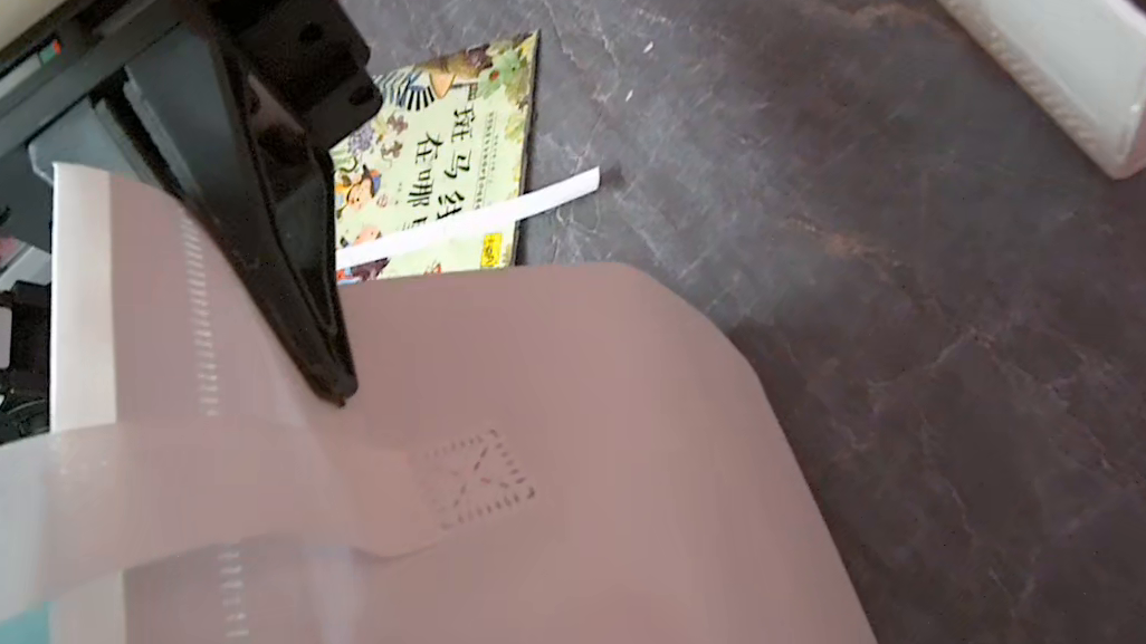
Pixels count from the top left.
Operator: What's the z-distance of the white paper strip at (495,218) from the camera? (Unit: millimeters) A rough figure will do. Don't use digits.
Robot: four hundred forty-one millimetres
